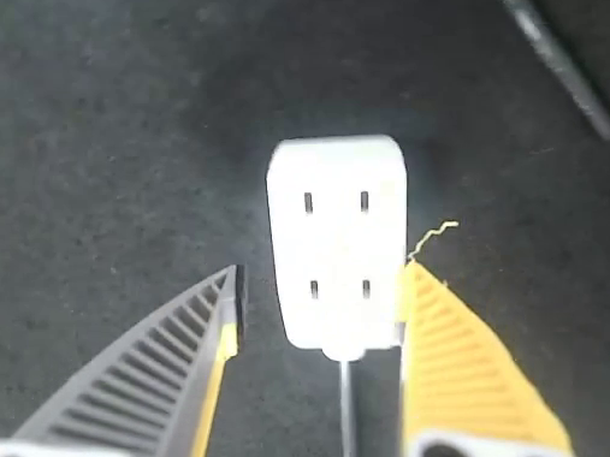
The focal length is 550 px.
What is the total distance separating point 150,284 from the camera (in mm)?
151

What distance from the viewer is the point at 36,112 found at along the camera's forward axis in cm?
13.1

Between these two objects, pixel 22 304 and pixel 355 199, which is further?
pixel 22 304

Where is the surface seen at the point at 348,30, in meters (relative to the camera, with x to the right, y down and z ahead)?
(0.010, -0.044, 0.121)

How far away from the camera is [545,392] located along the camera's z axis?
0.16m

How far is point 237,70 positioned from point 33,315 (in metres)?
0.09

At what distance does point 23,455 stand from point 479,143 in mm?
110

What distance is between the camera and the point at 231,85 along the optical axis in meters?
0.13

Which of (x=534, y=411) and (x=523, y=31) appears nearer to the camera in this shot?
(x=534, y=411)

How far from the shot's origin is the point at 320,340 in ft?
0.44

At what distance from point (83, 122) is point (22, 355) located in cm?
7.7

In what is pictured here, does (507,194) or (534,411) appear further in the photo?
(507,194)

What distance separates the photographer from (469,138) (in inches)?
5.15

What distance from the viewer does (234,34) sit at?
12.2 centimetres

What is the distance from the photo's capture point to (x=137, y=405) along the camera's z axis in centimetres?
8.7

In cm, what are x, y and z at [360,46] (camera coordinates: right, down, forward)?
(1.2, -4.1, 12.3)

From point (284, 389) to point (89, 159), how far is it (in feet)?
0.28
